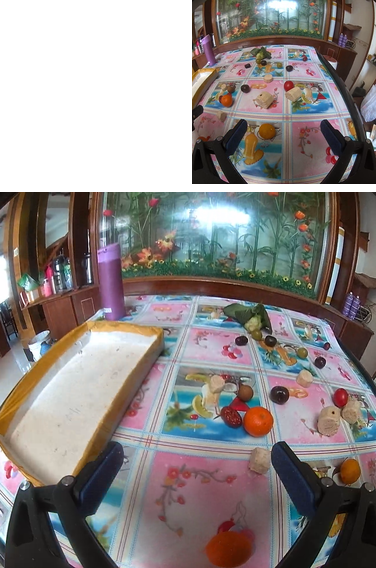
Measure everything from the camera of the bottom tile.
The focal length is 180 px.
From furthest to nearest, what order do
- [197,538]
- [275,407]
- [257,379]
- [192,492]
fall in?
[257,379], [275,407], [192,492], [197,538]

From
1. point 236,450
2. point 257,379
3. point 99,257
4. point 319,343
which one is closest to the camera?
point 236,450

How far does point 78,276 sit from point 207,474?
171.6 centimetres

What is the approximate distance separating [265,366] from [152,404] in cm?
20.5

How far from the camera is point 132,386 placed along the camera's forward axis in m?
0.218

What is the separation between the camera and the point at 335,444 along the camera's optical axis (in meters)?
0.172

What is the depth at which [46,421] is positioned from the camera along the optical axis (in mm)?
194

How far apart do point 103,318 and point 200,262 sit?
991mm

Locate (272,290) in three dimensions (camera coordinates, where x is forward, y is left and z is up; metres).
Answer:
(1.060, -0.597, 0.660)

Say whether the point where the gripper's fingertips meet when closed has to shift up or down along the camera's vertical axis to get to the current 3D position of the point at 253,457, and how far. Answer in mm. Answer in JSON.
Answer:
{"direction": "down", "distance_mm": 34}

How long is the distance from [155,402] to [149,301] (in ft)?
1.389

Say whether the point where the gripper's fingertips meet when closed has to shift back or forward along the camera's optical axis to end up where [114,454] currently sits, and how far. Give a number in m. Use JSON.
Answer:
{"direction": "back", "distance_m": 0.033}

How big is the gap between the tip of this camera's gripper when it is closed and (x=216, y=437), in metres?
0.073

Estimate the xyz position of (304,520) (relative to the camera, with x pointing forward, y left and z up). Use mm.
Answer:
(107, -118, -141)

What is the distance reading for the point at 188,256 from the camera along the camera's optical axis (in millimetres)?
1081

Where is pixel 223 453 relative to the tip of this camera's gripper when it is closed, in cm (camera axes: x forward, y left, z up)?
(4.9, -3.2, -3.6)

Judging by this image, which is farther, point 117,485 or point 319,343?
point 319,343

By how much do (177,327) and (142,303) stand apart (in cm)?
21.4

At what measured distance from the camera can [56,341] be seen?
125.9cm

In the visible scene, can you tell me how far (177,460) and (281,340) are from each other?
0.372m

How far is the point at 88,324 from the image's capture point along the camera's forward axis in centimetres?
32.3

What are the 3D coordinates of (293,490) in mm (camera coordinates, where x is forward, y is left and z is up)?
(66, -54, -56)

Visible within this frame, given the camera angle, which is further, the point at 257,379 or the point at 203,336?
the point at 203,336

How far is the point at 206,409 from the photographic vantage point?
8.79 inches

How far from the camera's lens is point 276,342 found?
352 mm

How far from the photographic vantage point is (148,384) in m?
0.256

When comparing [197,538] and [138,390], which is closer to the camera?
[197,538]
